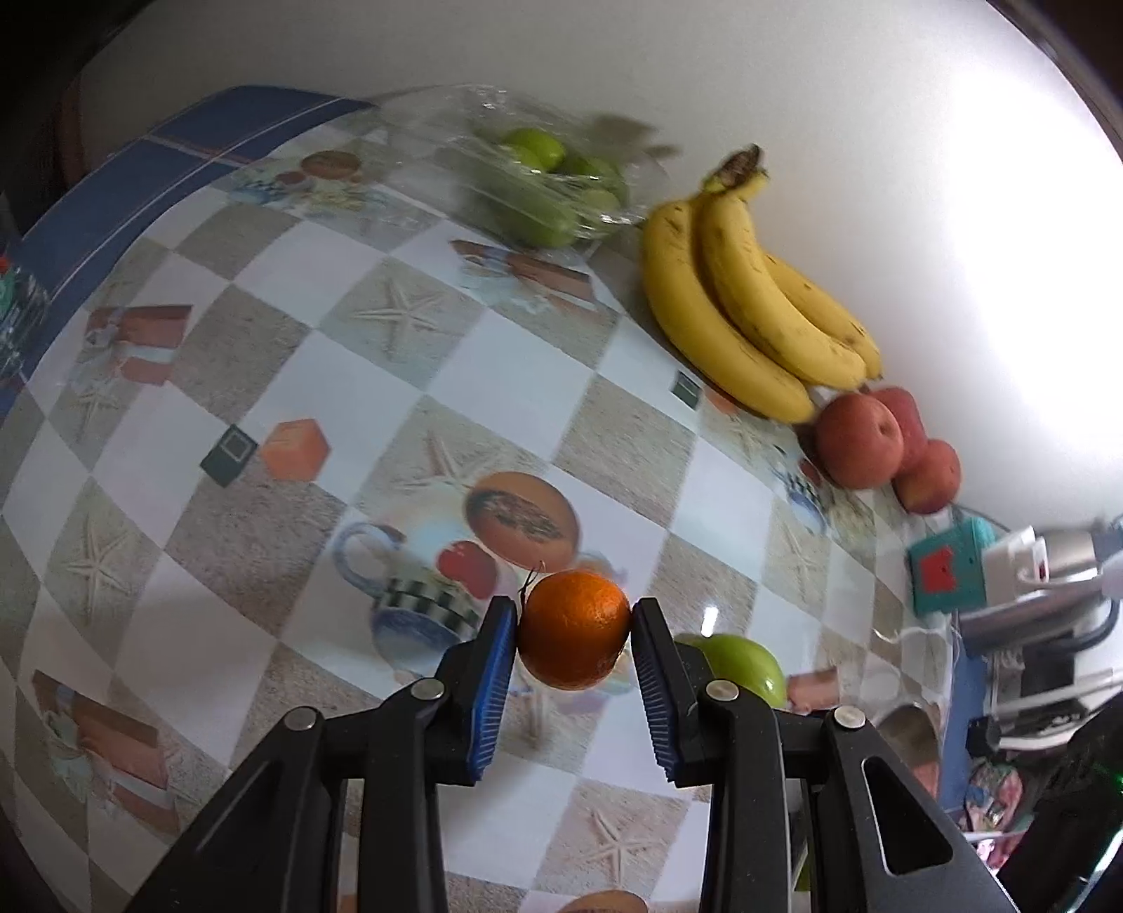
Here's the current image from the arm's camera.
**Question:** Find the true width of the orange seen at 575,619. A rough figure will do. Answer in a sentence.
**Answer:** The orange seen at 575,619 is approximately 30mm in width.

**Question:** please estimate depth for the orange seen at 575,619
A rough figure will do. Answer in a sentence.
**Answer:** The photo places the orange seen at 575,619 at a depth of 111mm.

**Question:** How far into the scene is the green fruit seen at 735,657, counting from the camera? A rough figure will do. Answer in a sentence.
**Answer:** The distance between the lens and the green fruit seen at 735,657 is 171mm.

**Question:** The orange seen at 575,619 and the green fruit seen at 735,657: distance? A rough figure will do. Answer in a sentence.
**Answer:** The Euclidean distance from the orange seen at 575,619 to the green fruit seen at 735,657 measures 101mm.

